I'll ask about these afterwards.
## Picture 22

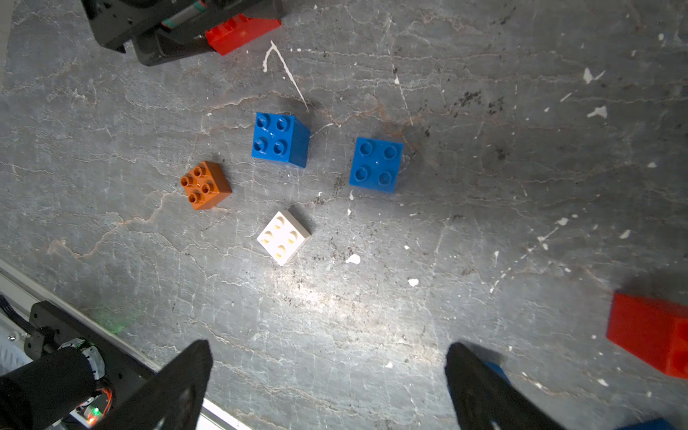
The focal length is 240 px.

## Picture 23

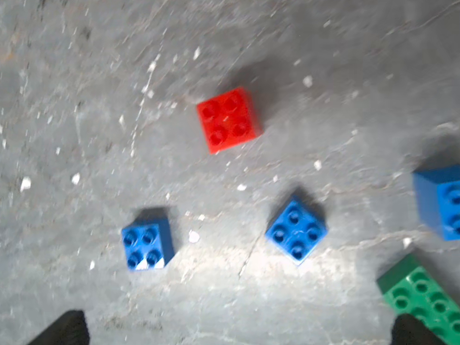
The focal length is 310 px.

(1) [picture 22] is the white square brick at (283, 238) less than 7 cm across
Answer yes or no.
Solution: Yes
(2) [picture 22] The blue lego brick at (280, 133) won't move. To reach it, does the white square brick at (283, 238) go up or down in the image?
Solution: up
